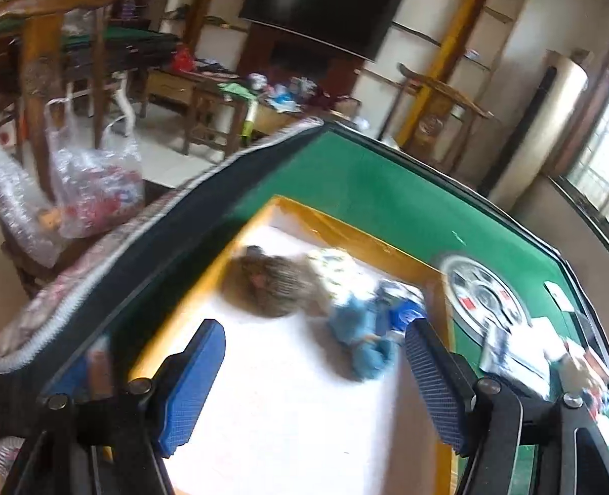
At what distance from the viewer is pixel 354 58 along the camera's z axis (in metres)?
2.09

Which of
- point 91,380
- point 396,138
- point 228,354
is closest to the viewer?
point 91,380

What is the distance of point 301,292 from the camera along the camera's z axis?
0.25 metres

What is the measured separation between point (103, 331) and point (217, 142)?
6.483ft

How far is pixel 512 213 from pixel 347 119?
147.6 centimetres

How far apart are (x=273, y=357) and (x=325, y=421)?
66mm

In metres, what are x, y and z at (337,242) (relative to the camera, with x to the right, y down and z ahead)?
(0.039, -0.005, 0.362)

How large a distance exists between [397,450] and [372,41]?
2448 millimetres

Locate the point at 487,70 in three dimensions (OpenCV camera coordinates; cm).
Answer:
(135.2, -131.2, 175.7)

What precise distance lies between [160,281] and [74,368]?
0.11 m

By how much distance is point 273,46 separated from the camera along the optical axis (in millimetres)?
2204

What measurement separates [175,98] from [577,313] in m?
2.76

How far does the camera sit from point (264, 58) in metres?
2.28

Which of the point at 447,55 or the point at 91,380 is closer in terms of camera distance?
the point at 91,380

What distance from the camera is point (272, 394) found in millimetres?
217

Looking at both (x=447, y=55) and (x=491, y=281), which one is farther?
(x=447, y=55)

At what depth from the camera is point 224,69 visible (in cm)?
237.2

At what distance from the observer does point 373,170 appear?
63.7cm

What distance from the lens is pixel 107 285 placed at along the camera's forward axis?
0.22 metres

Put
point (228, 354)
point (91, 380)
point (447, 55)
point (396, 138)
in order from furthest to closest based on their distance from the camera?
1. point (396, 138)
2. point (447, 55)
3. point (228, 354)
4. point (91, 380)

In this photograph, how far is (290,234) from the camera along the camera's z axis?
0.36 meters

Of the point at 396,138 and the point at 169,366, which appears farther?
the point at 396,138

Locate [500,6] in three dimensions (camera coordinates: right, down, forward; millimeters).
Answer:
(1437, -1784, 1439)
